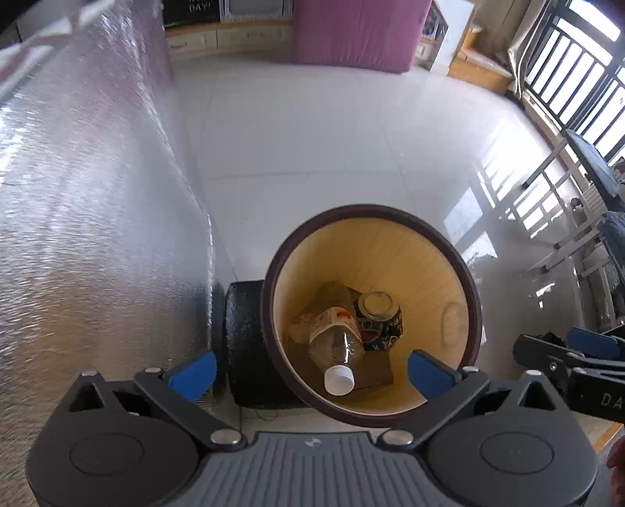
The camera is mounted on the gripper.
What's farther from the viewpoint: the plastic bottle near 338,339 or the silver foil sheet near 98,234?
the plastic bottle
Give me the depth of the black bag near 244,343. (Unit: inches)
roughly 21.1 inches
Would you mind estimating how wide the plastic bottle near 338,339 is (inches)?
roughly 2.6 inches
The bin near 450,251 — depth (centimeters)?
roughly 32.9 centimeters
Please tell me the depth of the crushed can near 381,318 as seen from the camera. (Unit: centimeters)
roughly 45.3 centimeters
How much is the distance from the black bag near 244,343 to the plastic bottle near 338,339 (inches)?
roughly 9.8 inches
